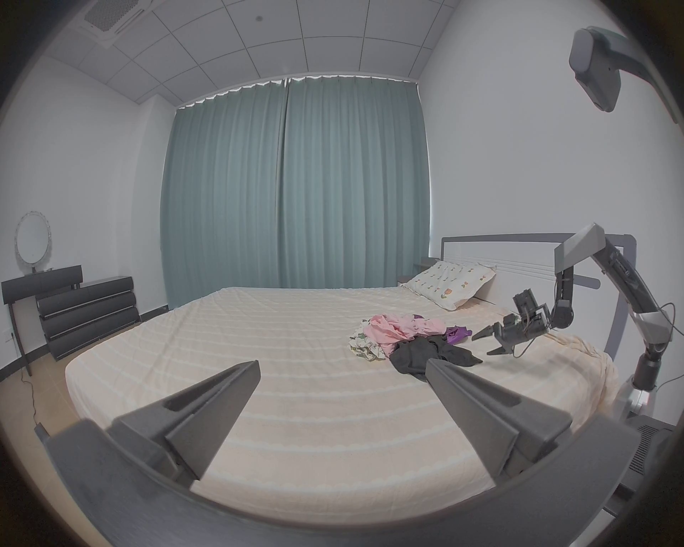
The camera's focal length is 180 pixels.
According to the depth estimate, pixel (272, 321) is 0.88 m from the camera.
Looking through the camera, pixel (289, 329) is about 0.79 m away.
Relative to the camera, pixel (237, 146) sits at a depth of 1.69 m.
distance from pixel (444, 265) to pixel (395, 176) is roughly 1.09 m
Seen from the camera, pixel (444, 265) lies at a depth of 1.41 m.
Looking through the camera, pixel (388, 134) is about 1.72 m away.
